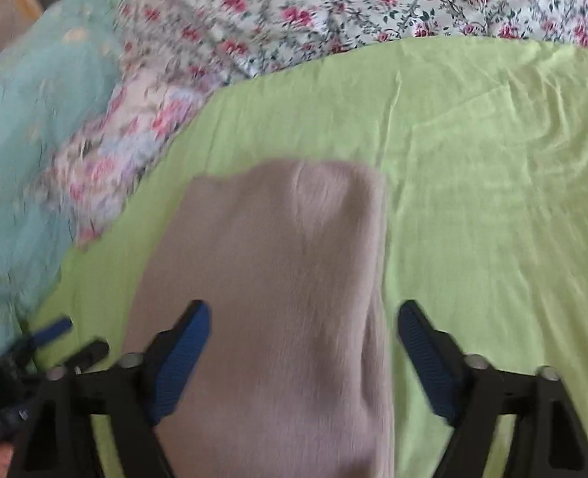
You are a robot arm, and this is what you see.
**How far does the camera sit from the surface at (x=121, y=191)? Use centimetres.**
49.1 centimetres from the camera.

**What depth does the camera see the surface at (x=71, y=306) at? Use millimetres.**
Estimated at 389 millimetres.

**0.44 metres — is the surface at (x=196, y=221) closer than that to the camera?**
yep

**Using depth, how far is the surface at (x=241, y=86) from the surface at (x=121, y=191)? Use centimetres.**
About 31.4 centimetres.

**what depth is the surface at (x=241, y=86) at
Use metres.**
Looks like 0.476 metres.

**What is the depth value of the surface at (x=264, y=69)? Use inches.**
18.7 inches, roughly.

